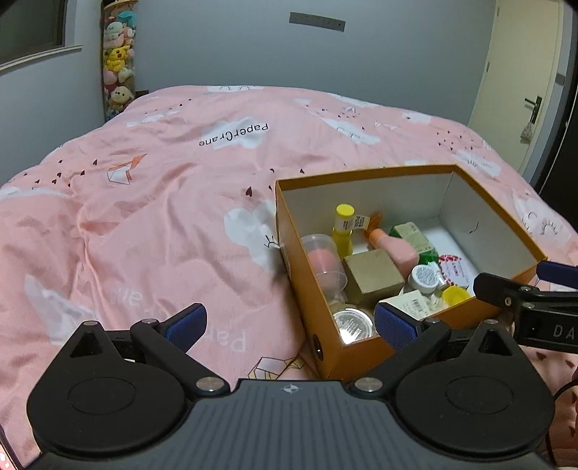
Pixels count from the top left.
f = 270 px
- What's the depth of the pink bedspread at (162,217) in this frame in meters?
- The z-distance from the camera to the pink bedspread at (162,217) is 0.354 m.
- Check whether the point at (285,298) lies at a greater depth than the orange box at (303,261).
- Yes
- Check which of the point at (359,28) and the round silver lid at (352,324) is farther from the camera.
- In terms of distance to the camera, between the point at (359,28) and the round silver lid at (352,324) the larger belongs to the point at (359,28).
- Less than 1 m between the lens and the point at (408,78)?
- No
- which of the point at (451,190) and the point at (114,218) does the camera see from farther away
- Of the point at (451,190) and the point at (114,218), the one with the larger depth is the point at (451,190).
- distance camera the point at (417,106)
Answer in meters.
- The estimated depth of the point at (417,106) from the camera is 1.980 m.
